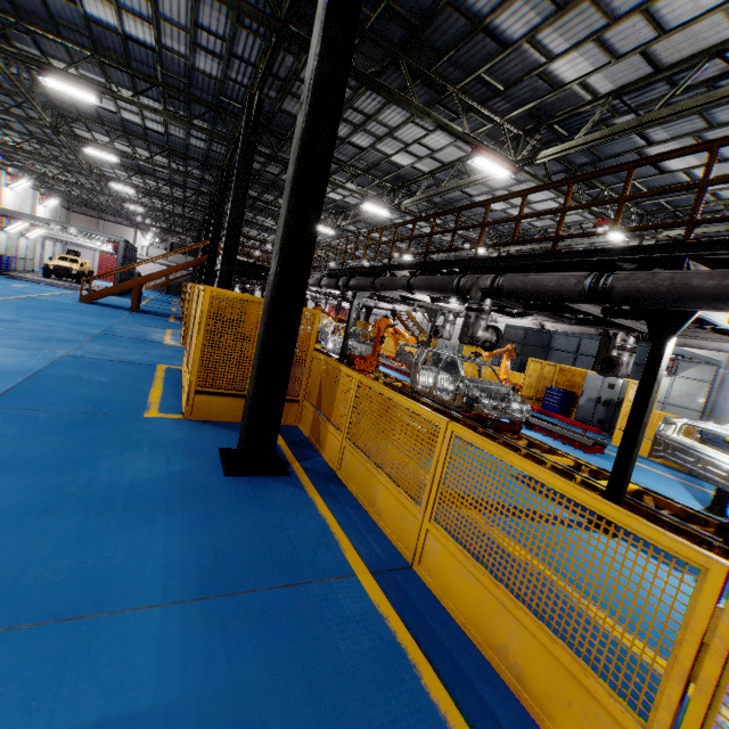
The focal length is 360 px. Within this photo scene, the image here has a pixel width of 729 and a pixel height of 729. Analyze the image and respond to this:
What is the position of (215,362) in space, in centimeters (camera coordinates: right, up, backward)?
(-262, 3, -642)

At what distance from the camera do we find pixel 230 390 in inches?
261

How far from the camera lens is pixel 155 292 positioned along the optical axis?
167 feet

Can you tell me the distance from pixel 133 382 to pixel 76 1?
36.5ft

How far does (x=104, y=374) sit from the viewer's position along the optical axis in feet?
25.1

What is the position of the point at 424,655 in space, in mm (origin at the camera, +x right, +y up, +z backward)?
(429, -2088, -2615)

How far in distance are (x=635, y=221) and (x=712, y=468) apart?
538 inches

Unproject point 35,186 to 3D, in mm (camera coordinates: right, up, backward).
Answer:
(-31104, 16873, -34500)

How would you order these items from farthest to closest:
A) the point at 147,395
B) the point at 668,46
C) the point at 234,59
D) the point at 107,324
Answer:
the point at 107,324 → the point at 234,59 → the point at 668,46 → the point at 147,395

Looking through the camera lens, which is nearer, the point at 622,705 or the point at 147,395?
the point at 622,705

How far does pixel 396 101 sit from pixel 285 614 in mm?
11214

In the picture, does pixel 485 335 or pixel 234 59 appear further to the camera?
pixel 234 59

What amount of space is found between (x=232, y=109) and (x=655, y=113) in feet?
45.5

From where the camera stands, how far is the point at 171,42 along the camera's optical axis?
1104cm

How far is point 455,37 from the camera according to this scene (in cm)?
858

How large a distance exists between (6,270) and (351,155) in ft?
88.5

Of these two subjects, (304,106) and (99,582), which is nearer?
(99,582)

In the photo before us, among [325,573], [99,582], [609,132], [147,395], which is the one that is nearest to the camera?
[99,582]

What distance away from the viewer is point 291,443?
6.07 meters

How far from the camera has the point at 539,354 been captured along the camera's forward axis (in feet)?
81.5

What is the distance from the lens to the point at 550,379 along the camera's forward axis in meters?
16.4

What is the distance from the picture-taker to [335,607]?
287cm

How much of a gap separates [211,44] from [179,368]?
960 cm
